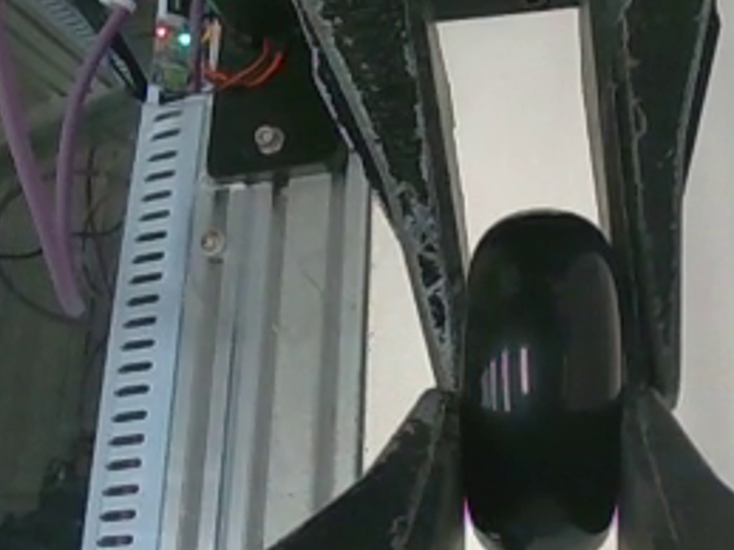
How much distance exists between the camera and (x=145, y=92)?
59.8 centimetres

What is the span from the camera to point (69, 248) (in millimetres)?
561

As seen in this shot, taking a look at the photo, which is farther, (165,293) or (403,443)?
(165,293)

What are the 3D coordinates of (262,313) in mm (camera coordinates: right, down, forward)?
(-45, 17, 510)

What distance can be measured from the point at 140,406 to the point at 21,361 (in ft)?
0.247

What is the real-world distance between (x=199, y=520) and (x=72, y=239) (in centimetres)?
16.8

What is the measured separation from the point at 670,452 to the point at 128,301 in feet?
1.487

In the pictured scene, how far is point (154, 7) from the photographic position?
62.3 centimetres

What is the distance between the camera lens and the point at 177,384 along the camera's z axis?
20.27 inches

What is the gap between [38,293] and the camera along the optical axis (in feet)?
1.869

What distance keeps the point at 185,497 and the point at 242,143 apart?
16.7 cm

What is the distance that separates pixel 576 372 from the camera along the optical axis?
13.2 cm

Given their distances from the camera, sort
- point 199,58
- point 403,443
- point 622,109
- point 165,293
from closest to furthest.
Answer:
1. point 403,443
2. point 622,109
3. point 165,293
4. point 199,58

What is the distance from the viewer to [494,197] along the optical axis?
48.1 centimetres

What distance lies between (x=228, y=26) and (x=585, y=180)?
0.200m

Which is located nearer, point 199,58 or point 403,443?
point 403,443

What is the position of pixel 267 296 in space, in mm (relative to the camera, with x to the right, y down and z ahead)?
(-43, 10, 512)

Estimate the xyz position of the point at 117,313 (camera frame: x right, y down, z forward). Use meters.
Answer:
(-0.114, 0.018, 0.545)

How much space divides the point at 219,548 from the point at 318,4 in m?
0.364

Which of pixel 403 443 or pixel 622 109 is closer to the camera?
pixel 403 443

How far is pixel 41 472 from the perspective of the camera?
1.733 feet

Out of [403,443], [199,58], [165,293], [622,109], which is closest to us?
[403,443]

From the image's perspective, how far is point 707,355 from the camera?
0.415 m
